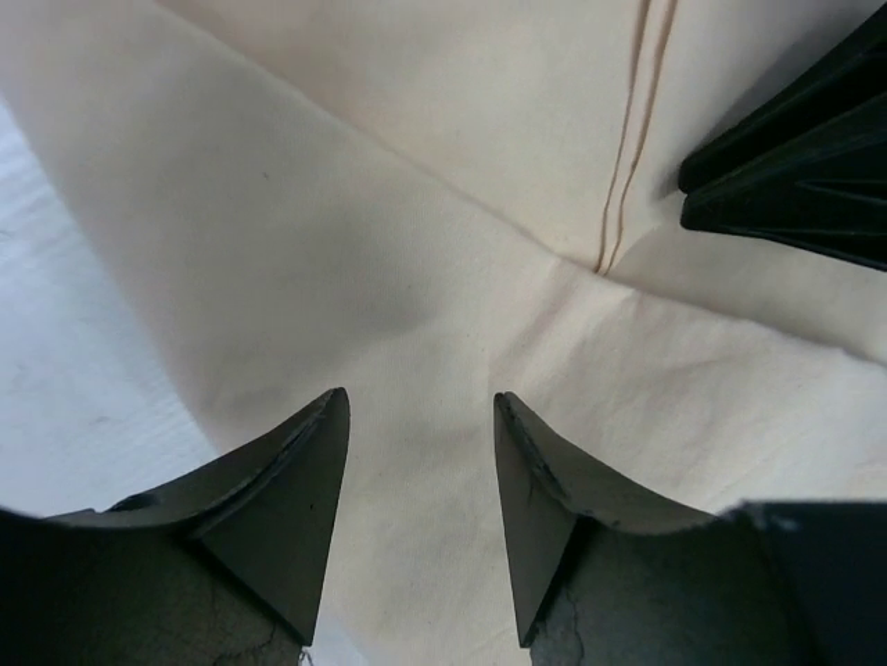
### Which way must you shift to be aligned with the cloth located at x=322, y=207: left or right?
left

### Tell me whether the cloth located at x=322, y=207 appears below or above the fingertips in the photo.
above

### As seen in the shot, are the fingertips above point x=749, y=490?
yes

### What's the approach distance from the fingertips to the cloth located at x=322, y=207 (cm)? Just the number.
4.8

